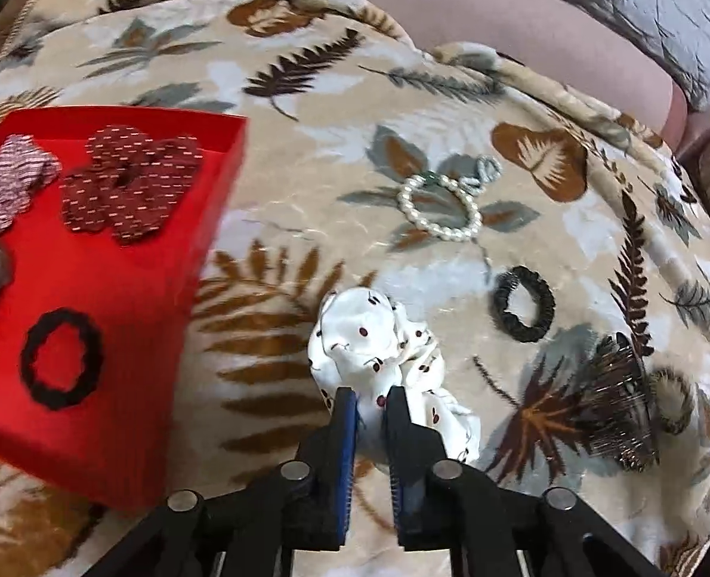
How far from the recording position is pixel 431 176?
283mm

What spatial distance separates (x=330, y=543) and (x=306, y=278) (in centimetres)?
16.0

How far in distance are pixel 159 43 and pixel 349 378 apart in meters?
0.449

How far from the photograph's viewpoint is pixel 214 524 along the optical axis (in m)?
0.060

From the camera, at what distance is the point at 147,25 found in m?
0.326

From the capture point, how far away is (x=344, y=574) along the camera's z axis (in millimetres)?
131

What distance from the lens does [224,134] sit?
0.753ft

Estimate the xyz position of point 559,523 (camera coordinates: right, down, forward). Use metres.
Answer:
(0.039, 0.046, 0.052)

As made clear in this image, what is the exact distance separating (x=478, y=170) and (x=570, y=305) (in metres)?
0.144

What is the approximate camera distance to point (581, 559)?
0.042m

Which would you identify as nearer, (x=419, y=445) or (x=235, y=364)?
(x=419, y=445)

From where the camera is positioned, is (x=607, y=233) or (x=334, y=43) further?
(x=334, y=43)

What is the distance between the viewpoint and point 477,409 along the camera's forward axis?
19.2 cm

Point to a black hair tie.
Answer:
[62,355]

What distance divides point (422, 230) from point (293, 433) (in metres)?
0.159

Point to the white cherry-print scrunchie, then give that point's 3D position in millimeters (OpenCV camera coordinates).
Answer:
(375, 352), at (6, 20, 115)

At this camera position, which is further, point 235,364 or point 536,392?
point 536,392

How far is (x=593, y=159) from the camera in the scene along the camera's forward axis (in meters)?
0.345

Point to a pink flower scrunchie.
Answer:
(5, 188)

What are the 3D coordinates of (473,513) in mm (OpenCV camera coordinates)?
(23, 44, 59)

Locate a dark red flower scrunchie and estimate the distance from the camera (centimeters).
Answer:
(133, 188), 17.8 centimeters
